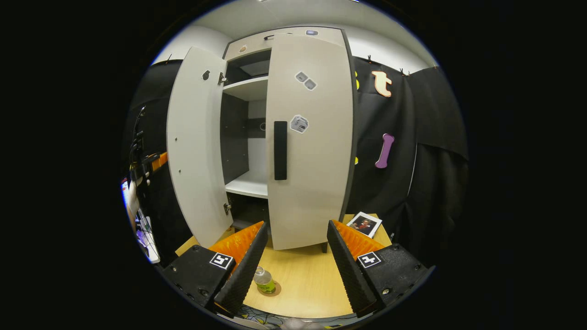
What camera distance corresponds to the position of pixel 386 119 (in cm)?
80.4

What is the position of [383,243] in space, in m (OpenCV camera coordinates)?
(0.481, 0.411, 0.522)

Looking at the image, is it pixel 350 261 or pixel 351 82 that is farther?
pixel 351 82

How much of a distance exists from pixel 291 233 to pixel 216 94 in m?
0.672

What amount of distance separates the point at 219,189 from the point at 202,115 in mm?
340

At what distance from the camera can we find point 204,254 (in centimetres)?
6.3

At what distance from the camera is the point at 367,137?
882 millimetres

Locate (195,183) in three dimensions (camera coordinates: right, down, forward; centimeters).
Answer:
(-33.4, 2.9, 37.9)

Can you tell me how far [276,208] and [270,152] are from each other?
20.6cm

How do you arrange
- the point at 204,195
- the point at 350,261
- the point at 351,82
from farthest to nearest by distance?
the point at 204,195
the point at 351,82
the point at 350,261

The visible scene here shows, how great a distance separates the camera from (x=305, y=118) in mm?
358

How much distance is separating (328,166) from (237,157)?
1.404 feet

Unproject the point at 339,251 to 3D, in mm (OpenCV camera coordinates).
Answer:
(39, 75, 97)

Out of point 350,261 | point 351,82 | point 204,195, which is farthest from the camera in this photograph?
point 204,195

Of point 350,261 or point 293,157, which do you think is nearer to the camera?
point 350,261

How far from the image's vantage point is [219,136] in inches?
18.02

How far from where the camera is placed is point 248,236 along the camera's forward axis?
0.373 ft

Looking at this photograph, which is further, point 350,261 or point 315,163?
point 315,163

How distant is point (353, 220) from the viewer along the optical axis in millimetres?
655

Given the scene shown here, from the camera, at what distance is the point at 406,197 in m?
0.940

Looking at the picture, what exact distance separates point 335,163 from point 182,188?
48.7cm

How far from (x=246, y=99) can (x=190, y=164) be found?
440 mm

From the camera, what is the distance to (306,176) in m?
0.418
